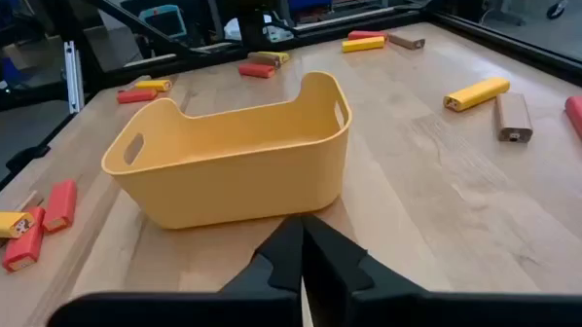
The in-plane displacement between the gripper axis and the yellow block near (470,96) amounts to 21 centimetres right and 1 centimetre up.
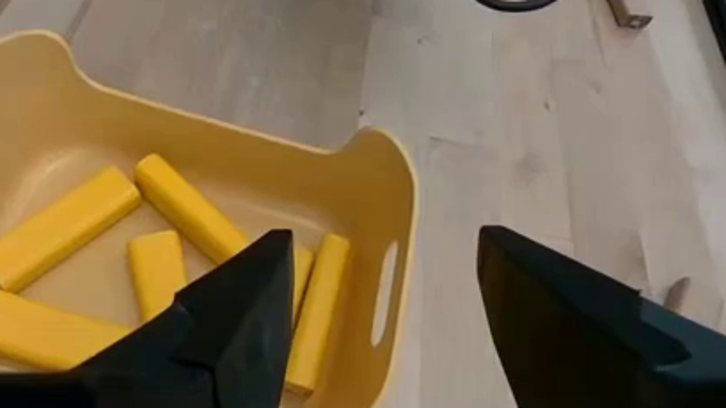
The in-plane displacement between the gripper axis and the yellow block near (23,254) amounts to 15 centimetres left and 8 centimetres down.
